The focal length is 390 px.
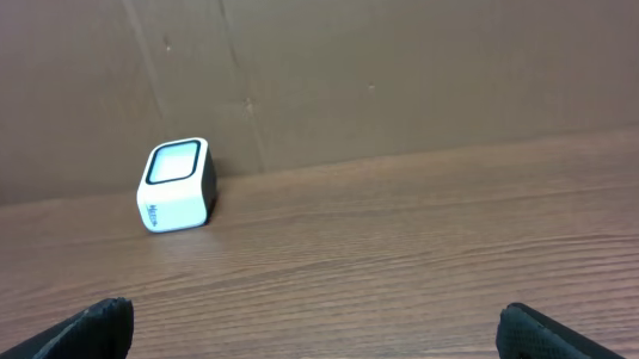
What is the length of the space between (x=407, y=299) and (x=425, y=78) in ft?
1.132

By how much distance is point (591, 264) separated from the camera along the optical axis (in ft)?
1.122

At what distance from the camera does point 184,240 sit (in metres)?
0.499

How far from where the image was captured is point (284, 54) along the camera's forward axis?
0.568 metres

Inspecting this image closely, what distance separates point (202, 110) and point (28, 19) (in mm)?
294

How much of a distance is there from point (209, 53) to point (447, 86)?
0.355 metres

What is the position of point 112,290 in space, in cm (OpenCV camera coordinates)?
(-23.1, 12.4, 42.7)

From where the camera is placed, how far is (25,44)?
59.8 centimetres

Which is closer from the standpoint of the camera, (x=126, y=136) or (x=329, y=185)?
(x=329, y=185)

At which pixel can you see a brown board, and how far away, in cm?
(415,48), 54.7 cm

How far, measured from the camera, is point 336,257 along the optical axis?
0.414 metres

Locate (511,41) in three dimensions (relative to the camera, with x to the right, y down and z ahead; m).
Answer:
(0.263, -0.190, 0.531)

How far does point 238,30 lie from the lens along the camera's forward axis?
55.8cm

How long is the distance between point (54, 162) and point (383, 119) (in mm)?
590

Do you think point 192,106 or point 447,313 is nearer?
point 447,313

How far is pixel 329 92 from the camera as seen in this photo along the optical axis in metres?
0.586

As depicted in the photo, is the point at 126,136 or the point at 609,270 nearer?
the point at 609,270

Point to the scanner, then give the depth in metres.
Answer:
[174, 186], 0.506 metres

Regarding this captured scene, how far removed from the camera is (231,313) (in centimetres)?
36.5
